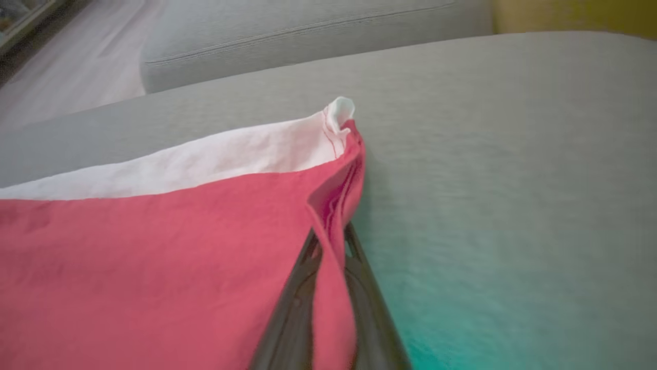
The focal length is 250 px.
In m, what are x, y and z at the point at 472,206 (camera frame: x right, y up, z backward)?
(0.062, 0.000, -0.109)

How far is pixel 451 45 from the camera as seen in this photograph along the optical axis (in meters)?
0.203

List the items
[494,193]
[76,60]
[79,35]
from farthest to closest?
[79,35] → [76,60] → [494,193]

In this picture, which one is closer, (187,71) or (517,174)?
(517,174)

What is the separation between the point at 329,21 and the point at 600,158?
331mm

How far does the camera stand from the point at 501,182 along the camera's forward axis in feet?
0.379

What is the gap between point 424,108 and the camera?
0.508 feet

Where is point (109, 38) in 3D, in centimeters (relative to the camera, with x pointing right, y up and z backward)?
(-143.0, 109.0, -157.0)

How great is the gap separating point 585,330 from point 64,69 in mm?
2409

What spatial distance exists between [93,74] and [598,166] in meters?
1.985

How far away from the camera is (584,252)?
0.316ft

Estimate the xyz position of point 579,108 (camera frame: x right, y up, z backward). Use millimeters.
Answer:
(145, 56, -140)

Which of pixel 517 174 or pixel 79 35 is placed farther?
pixel 79 35

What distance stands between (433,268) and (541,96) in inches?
5.32

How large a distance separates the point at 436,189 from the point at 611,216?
0.253 feet

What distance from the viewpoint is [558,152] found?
123 mm

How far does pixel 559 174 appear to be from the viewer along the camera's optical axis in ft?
0.382

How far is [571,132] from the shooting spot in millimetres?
130

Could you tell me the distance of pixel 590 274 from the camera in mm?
93

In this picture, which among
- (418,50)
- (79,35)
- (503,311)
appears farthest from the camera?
(79,35)

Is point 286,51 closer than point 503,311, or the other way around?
point 503,311

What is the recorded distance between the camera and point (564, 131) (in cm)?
13.0
